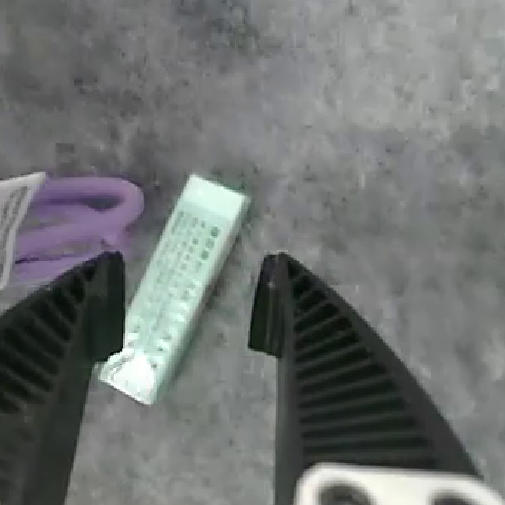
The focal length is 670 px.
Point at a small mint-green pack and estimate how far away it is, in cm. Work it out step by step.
Pixel: (178, 285)
Endpoints: (127, 396), (221, 184)
Span in pixels = √((221 − 127)² + (396 − 184)²) = 232 px
Physical span ≈ 5.9 cm
Distance from the camera = focal length × physical span / span in pixels = 670 × 5.9 / 232 = 17.0 cm
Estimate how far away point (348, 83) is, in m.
0.18
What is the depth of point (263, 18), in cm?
19.0
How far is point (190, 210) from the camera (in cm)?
17.3
